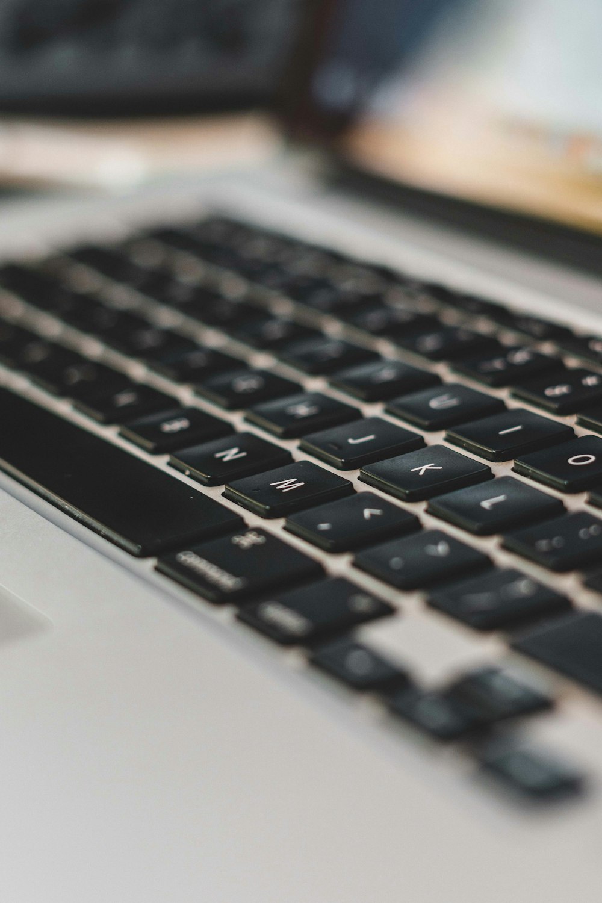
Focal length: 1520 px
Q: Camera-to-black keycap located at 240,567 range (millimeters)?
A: 233 mm
